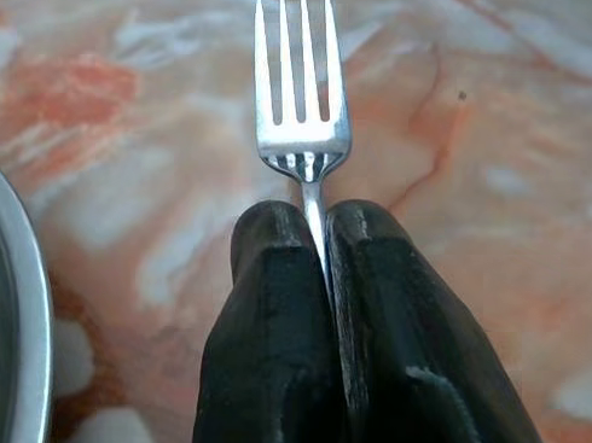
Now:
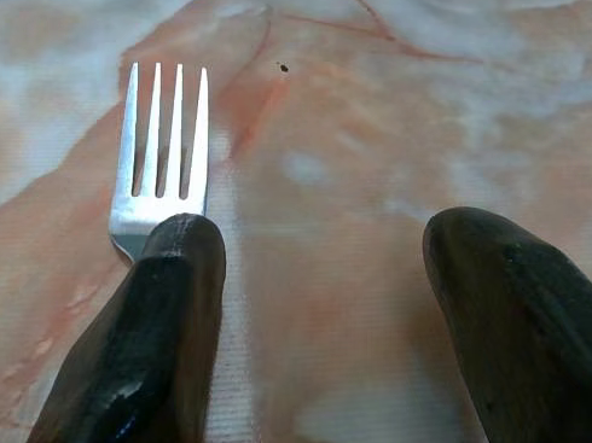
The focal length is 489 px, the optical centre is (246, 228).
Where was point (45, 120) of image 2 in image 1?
hidden
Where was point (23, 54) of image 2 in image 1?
[233, 90]
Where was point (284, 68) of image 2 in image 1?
[462, 96]
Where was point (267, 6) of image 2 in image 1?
[433, 44]
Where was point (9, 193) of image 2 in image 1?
[250, 201]
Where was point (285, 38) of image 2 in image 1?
[456, 70]
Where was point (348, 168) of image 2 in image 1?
[543, 180]
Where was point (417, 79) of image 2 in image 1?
[588, 101]
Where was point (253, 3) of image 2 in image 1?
[418, 42]
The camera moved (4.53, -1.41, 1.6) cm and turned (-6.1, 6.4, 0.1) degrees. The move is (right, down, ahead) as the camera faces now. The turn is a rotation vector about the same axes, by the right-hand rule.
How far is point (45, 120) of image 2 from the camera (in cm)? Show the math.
Match in image 1: hidden, so can't triangulate
Depth ≈ 13.7 cm
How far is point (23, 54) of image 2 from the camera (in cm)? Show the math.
Match in image 1: (233, 90)
Lens distortion: small
Without the rotation = (233, 90) rotated by (6.1, -6.4, -0.1) degrees = (176, 30)
Shift in x = 176 - 23 = 153 px
Pixels from centre = 176 - 246 = -70 px
Depth = (focal length * move right - pixels from centre * move ahead) / shift = (489 * 4.53 - (-70) * 1.6) / 153 = (2215.17 - (-112)) / 153 = 2327.17 / 153 = 15.2 cm
